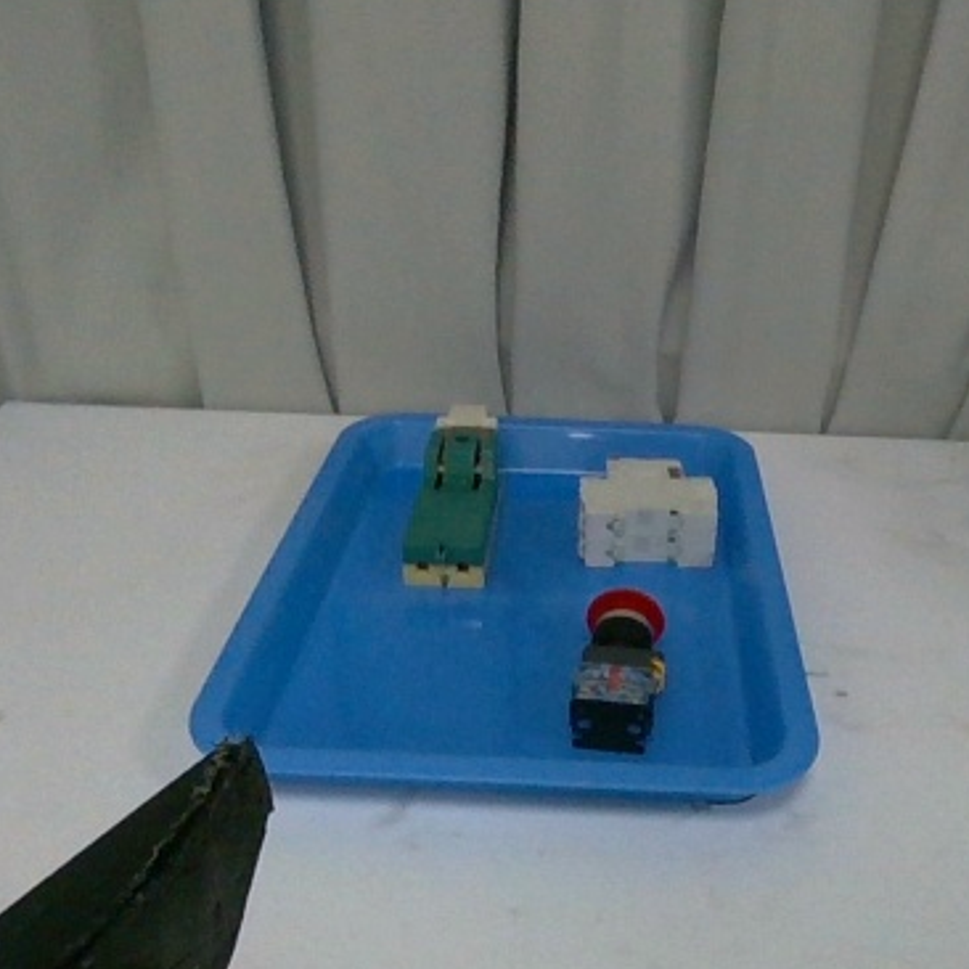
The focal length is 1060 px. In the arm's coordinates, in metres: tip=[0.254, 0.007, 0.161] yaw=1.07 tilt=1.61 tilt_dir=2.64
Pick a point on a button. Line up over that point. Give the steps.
Button: at (620, 665)
Spot straight below the gripper: below the image
Offset right in the image ≈ 0.017 m
Offset up in the image ≈ 0.310 m
Image right, in the arm's axes = (cos(yaw), sin(yaw)) = (cos(1.07), sin(1.07)) = (0.480, 0.877)
Image up, in the arm's axes = (-sin(yaw), cos(yaw)) = (-0.877, 0.480)
Move = offset right * image right + offset up * image up = 0.017 * (0.480, 0.877) + 0.310 * (-0.877, 0.480) = (-0.264, 0.164) m
New position = tip + move = (0.254, 0.007) + (-0.264, 0.164) = (-0.010, 0.171) m
Distance to move = sqrt((-0.264)^2 + 0.164^2) = 0.311 m
Lined up before the move (within 0.02 m)? 0.311 >= 0.02, so no
